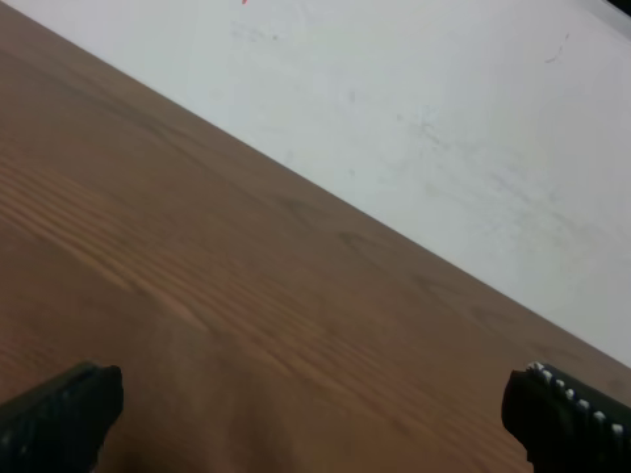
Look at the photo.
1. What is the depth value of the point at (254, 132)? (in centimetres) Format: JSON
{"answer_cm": 59.3}
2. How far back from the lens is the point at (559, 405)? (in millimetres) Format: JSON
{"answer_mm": 82}
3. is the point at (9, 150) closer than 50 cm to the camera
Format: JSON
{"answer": true}
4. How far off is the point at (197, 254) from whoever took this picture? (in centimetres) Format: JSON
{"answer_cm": 37.6}
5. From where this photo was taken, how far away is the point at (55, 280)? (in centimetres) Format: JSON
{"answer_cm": 28.3}
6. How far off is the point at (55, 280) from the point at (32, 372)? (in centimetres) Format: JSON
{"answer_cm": 7.1}
